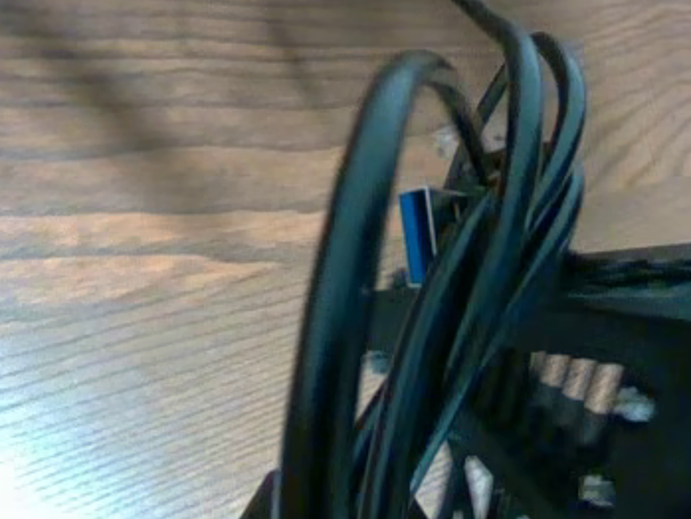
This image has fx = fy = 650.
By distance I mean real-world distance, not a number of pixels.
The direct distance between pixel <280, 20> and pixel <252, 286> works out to 10.7 centimeters.
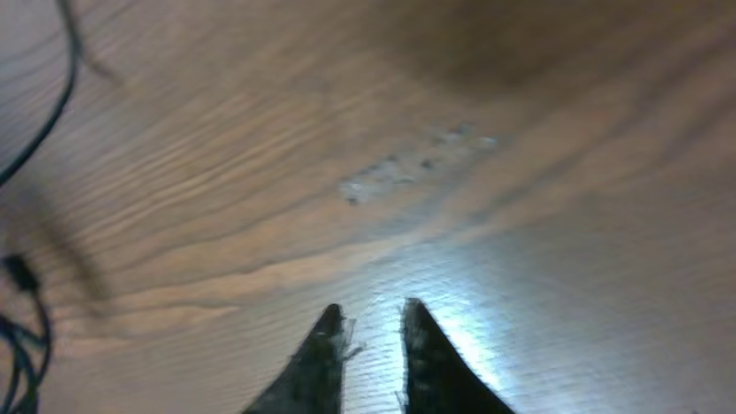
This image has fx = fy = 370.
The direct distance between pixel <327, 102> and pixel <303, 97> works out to 1.4 centimeters.
